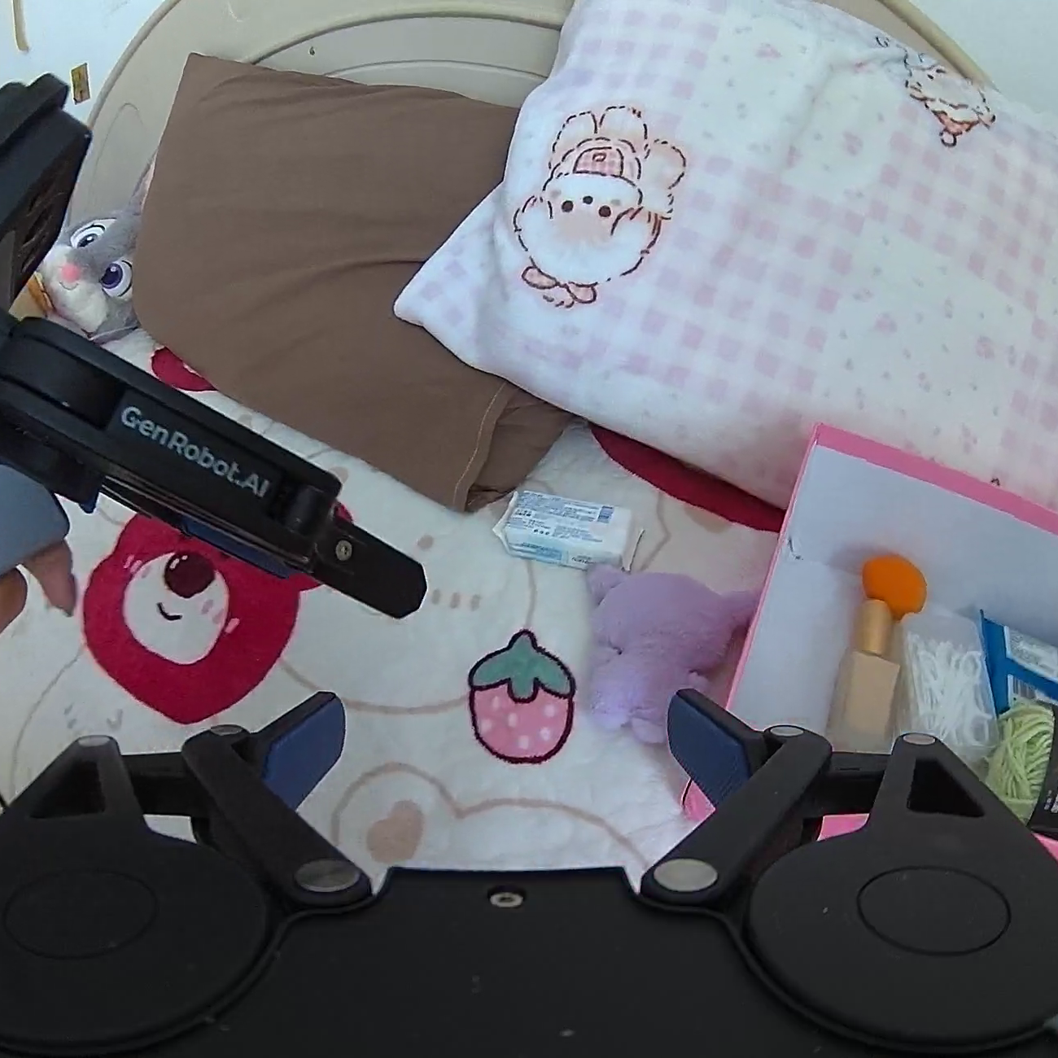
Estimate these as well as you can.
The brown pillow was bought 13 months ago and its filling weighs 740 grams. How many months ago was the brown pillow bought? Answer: The brown pillow was bought 13 months ago.
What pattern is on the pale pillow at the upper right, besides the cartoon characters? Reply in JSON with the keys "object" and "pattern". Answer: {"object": "pale pillow", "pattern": "pink and white checks"}
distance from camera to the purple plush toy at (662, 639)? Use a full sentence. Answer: The scene depth at the purple plush toy at (662, 639) is 31.5 cm.
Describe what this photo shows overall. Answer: A bed with a cartoon-printed cover is seen from behind a black gripper, with another black gripper held by a person at the left. Two pillows rest near the headboard, with soft toys and a small white pack nearby. An open box holding several small items sits on the right.
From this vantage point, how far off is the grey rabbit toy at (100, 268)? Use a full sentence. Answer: The distance between the lens and the grey rabbit toy at (100, 268) is 61.9 cm.
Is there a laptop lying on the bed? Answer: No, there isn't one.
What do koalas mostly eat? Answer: Koalas mostly eat eucalyptus leaves.
